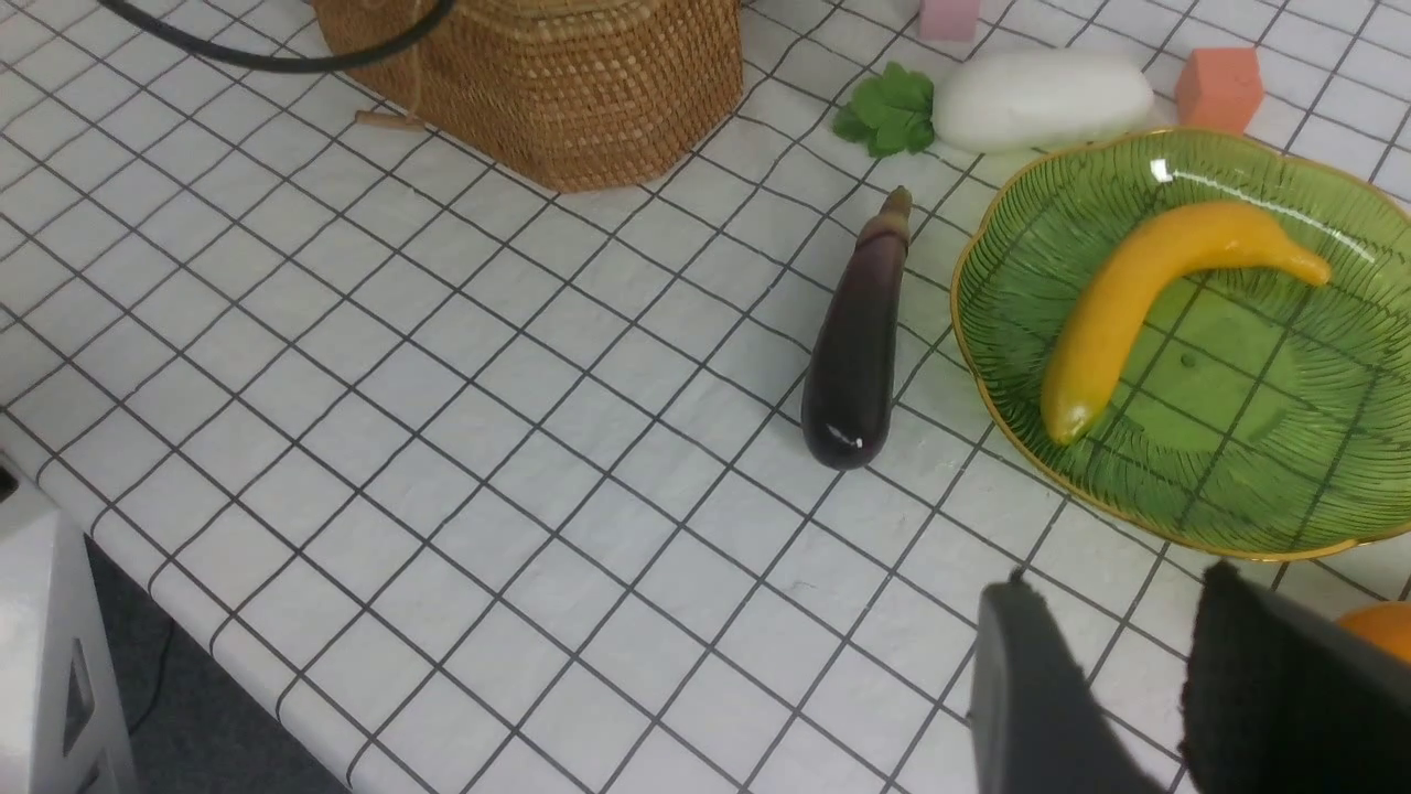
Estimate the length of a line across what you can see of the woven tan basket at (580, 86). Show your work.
Real size ~ 22.9 cm
Edge pixels: (383, 95), (739, 95)
Size in pixels = 739 - 383 = 356 px
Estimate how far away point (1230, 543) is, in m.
0.453
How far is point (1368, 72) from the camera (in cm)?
62.5
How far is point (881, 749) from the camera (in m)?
0.432
